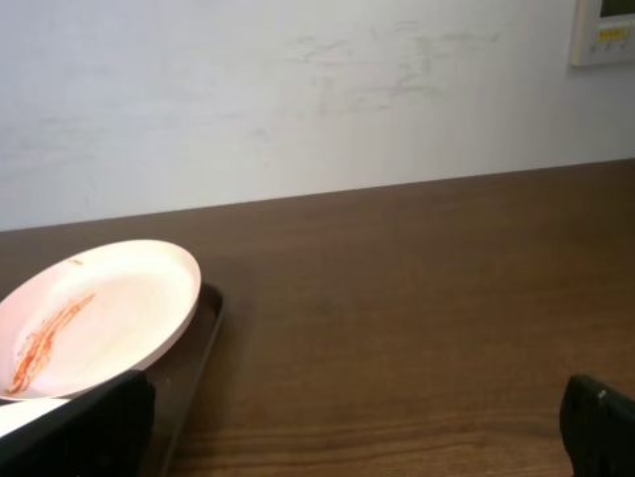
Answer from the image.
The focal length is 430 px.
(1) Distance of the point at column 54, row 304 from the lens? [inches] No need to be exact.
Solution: approximately 17 in
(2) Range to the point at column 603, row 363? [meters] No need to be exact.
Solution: approximately 0.29 m
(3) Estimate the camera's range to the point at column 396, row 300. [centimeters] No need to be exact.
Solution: approximately 39 cm
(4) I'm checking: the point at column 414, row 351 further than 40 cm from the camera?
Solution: no
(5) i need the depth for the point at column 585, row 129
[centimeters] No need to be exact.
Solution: approximately 58 cm
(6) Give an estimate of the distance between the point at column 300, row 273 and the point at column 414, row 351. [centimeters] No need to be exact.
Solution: approximately 16 cm
